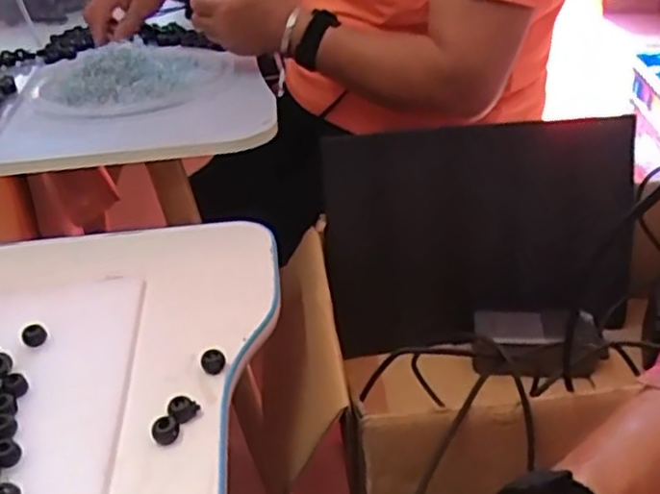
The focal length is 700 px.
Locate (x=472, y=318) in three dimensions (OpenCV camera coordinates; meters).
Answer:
(0.160, 0.080, 0.782)

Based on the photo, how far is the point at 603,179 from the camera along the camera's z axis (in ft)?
2.506

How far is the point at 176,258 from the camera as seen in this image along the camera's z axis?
0.642m

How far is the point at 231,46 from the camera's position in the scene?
86.6 centimetres

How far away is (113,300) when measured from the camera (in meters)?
0.587

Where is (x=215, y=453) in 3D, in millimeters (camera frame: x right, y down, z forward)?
(-74, 134, 452)

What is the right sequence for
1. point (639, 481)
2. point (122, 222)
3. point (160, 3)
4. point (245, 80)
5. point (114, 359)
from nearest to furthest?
1. point (639, 481)
2. point (114, 359)
3. point (245, 80)
4. point (160, 3)
5. point (122, 222)

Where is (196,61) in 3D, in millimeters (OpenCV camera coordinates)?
(-171, -239, 895)

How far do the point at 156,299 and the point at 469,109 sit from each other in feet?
1.446

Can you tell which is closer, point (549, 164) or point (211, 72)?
point (549, 164)

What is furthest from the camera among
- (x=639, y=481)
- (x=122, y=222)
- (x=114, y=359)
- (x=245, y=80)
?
(x=122, y=222)

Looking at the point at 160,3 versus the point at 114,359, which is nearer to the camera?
the point at 114,359

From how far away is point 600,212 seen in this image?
0.763 meters

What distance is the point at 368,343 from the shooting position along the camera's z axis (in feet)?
2.535

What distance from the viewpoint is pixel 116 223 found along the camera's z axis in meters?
1.552

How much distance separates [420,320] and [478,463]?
0.810 ft

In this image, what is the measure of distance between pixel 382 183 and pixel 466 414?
11.37 inches

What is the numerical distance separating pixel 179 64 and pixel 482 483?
0.605 metres

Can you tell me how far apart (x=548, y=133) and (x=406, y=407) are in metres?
0.338

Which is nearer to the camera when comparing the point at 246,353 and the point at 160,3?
the point at 246,353

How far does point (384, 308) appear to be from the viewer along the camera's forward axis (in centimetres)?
76.4

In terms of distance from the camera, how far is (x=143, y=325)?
563 mm

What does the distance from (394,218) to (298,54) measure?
0.235 metres
